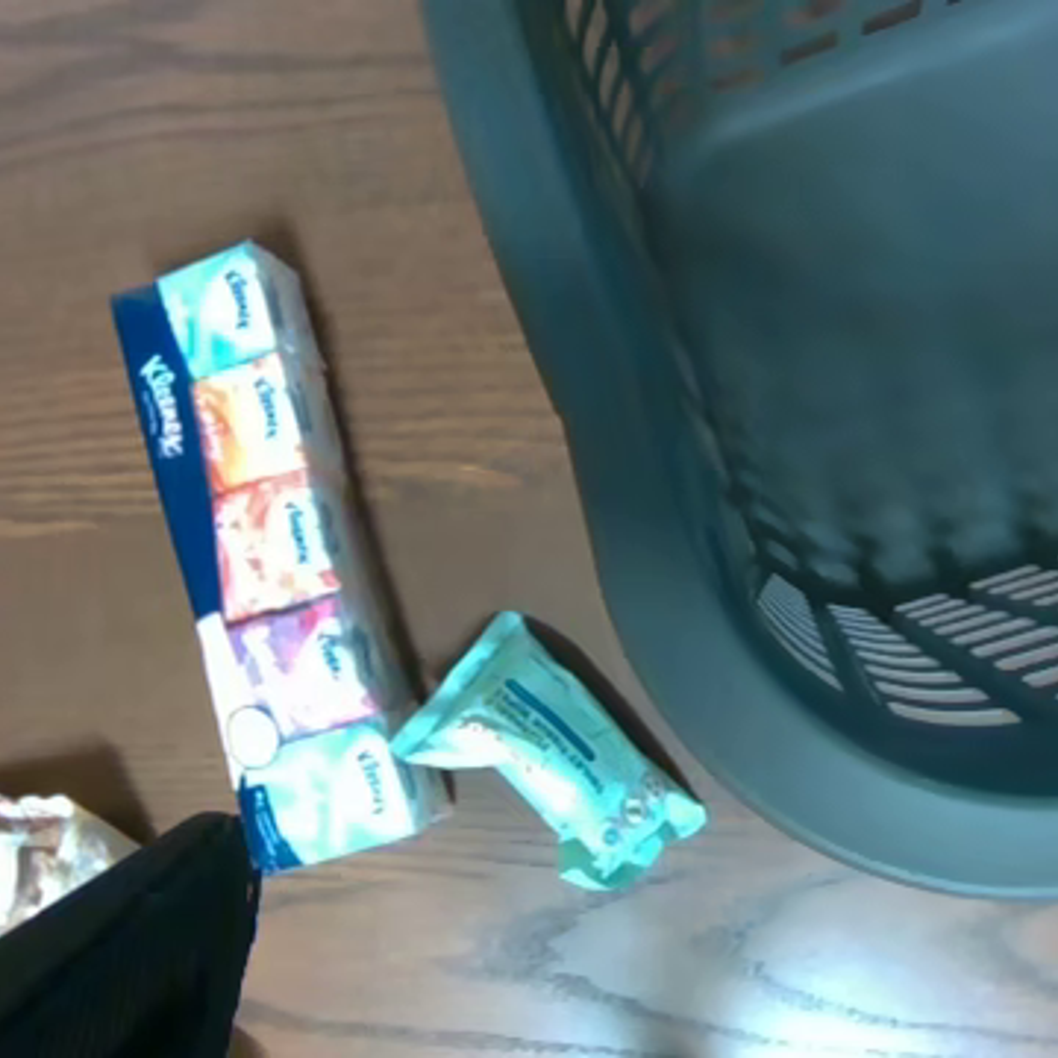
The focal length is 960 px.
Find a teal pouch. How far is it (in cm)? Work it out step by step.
Location: (512, 718)
Endpoints: (450, 677), (638, 875)
Size in pixels = √((638 − 450)² + (875 − 677)²) = 273 px
Real size ≈ 11.7 cm
Depth = focal length × real size / size in pixels = 960 × 11.7 / 273 = 41.1 cm
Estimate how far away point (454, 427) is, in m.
0.463
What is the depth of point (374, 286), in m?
0.474
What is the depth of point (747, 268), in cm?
41.0
